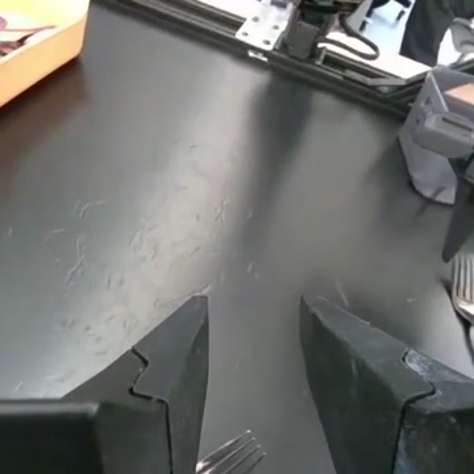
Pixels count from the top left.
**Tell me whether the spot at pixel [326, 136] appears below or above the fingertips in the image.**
Above

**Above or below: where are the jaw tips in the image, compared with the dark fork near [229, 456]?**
Above

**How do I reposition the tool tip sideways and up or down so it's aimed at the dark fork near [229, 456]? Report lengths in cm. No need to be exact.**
0 cm left / 15 cm down

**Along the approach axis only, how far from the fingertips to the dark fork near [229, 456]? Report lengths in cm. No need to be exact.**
Approx. 10 cm

